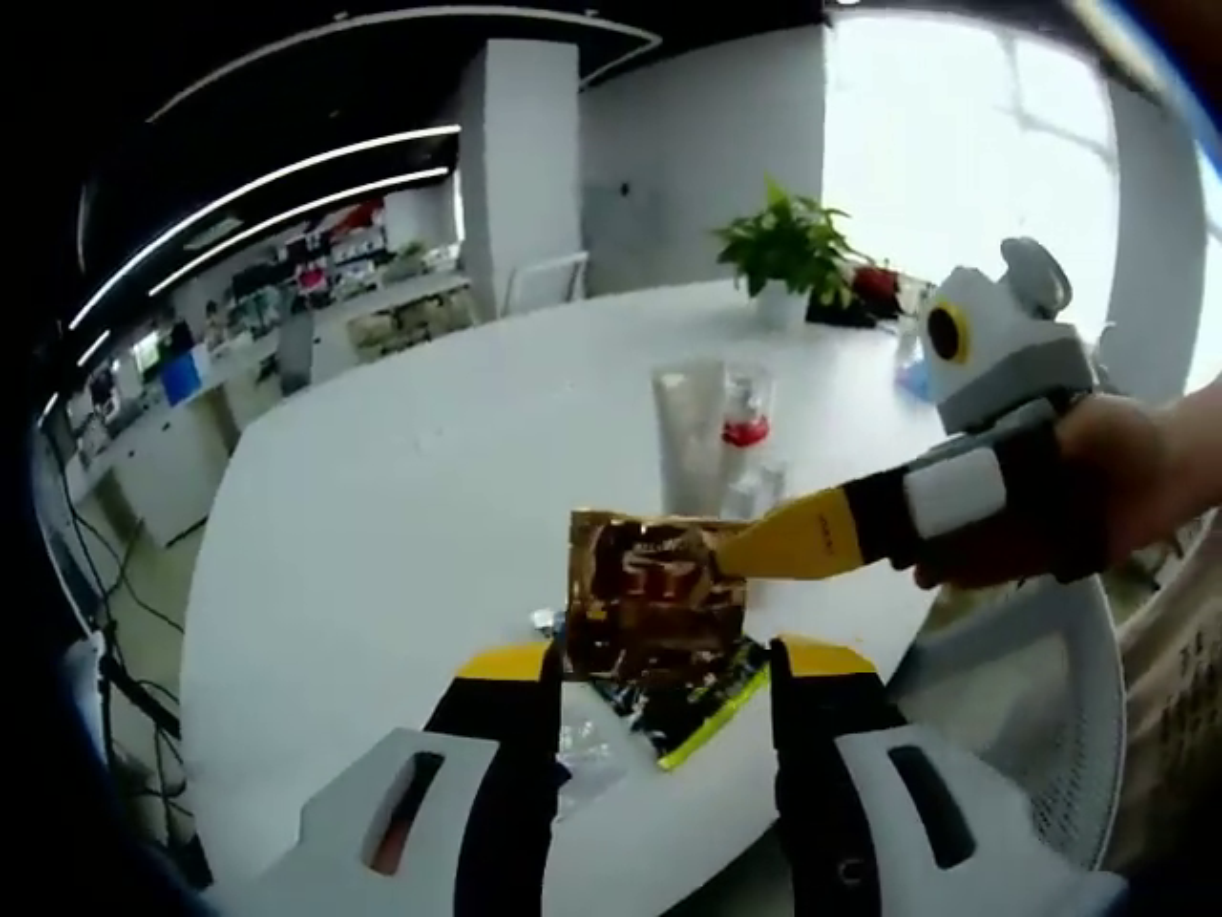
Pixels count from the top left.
Q: If a depth map placed the green plant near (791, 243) at the distance where the gold packet near (646, 619) really is, would the mapped distance for the green plant be too low or too high?
A: Too low.
Q: A shout from the camera bounces off each object. Which of the gold packet near (646, 619) or the green plant sends its echo back slower?
A: The green plant.
